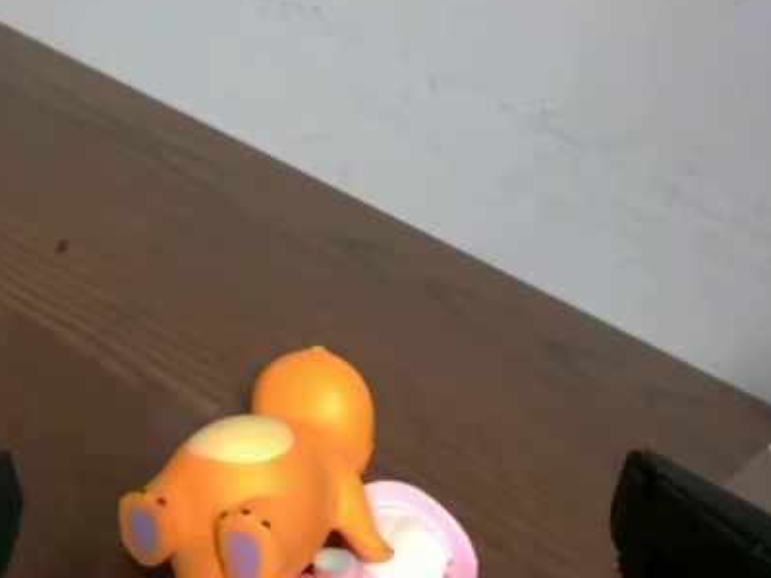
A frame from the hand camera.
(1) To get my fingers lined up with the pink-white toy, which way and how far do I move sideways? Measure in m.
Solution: right 0.046 metres
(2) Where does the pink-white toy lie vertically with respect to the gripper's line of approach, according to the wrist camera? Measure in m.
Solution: down 0.138 metres
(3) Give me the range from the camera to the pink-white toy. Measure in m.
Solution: approx. 0.235 metres
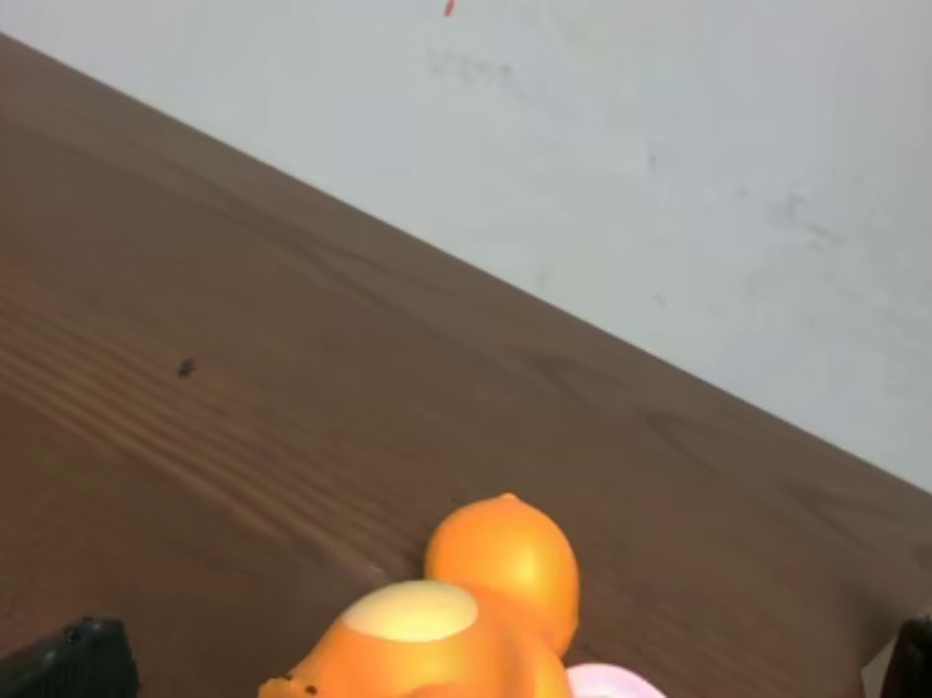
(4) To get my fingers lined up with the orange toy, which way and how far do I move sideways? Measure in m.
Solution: left 0.019 metres
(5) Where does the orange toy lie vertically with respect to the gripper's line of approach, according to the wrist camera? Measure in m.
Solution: down 0.094 metres
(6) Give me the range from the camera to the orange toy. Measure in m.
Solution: approx. 0.212 metres
